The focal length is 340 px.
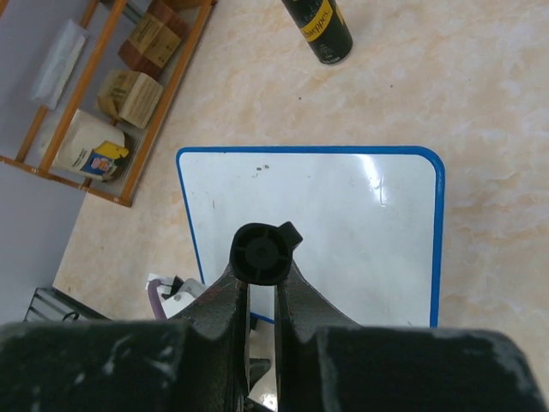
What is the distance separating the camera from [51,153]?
571mm

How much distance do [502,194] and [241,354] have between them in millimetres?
345

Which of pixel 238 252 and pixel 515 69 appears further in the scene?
pixel 515 69

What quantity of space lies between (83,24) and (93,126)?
0.23 meters

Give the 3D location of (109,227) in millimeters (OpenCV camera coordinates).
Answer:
(-342, 37, 691)

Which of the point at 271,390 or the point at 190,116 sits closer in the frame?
the point at 271,390

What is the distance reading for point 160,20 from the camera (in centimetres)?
67.8

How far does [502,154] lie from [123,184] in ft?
2.09

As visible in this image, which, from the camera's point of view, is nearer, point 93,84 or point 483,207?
point 483,207

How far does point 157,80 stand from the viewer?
2.377ft

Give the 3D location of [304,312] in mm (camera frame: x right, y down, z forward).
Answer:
(7, 26, 85)

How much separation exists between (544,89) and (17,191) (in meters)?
0.91

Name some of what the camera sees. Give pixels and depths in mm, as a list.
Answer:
- black marker (262, 253): 93 mm

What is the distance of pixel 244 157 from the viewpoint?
0.34m

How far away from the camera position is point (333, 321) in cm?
7.8

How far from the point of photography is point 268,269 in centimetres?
9.3

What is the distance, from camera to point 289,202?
325 millimetres

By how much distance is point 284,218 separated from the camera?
13.15 inches
